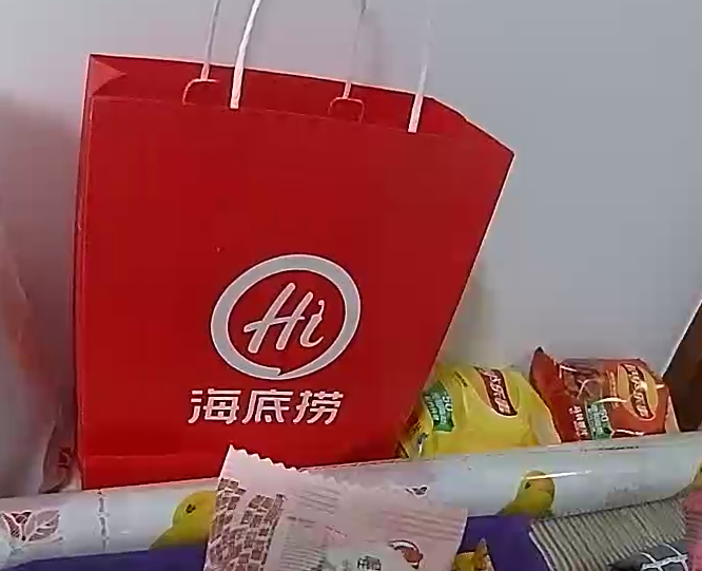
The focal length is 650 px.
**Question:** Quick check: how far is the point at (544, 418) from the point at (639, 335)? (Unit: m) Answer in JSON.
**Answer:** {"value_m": 0.22}

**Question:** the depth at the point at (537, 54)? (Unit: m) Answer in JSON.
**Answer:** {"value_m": 0.48}

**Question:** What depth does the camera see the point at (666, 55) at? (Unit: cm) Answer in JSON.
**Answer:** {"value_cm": 52}

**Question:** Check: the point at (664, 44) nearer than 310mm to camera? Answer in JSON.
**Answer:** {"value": false}

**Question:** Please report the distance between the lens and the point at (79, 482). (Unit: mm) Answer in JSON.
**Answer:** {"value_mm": 400}

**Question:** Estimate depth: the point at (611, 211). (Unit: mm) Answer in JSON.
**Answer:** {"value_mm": 594}

